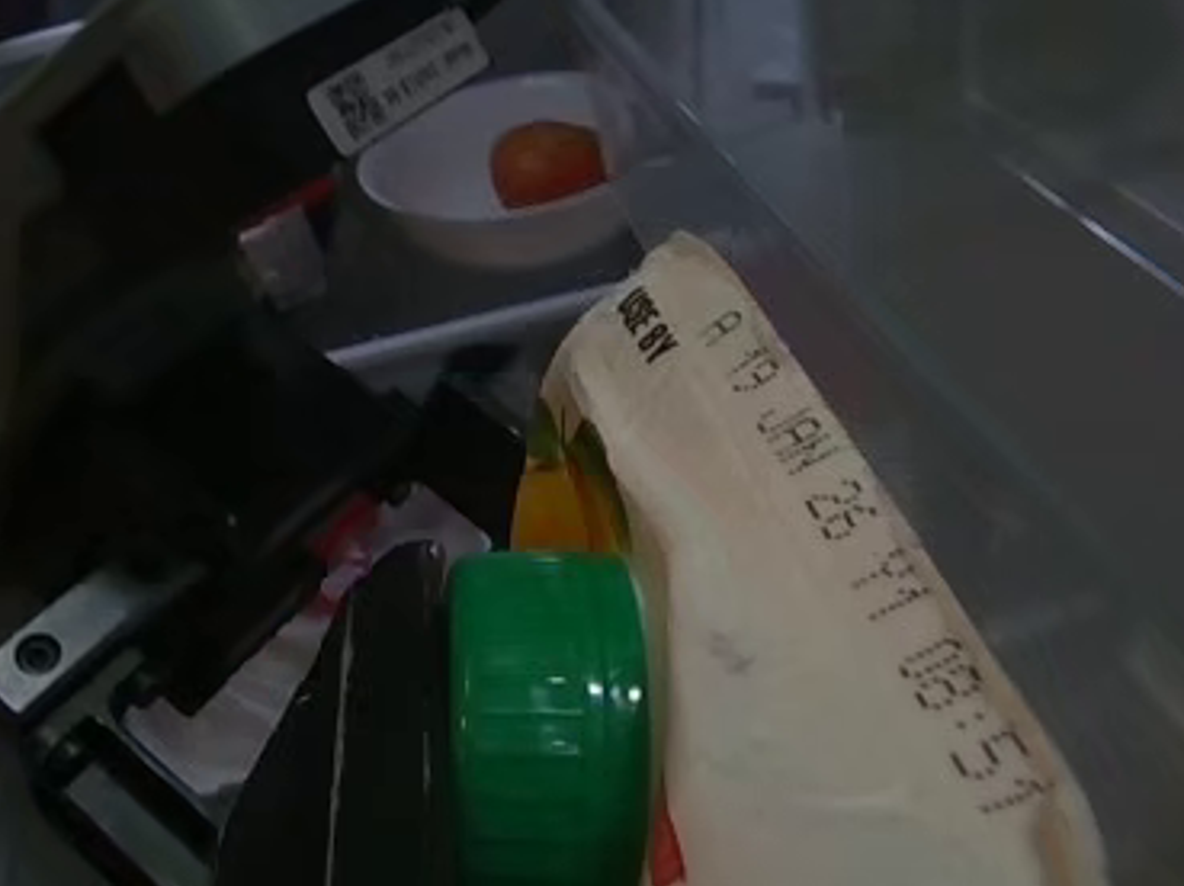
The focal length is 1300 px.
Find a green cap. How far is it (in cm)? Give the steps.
Pixel: (547, 627)
Edges: (454, 762), (649, 762)
Apparent size = 649 - 454 = 195 px
True size ~ 1.1 cm
Distance from the camera = focal length * true size / apparent size = 1300 * 1.1 / 195 = 7.3 cm
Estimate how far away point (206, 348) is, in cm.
19.0
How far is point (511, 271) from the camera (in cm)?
59.2
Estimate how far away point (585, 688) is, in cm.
7.7
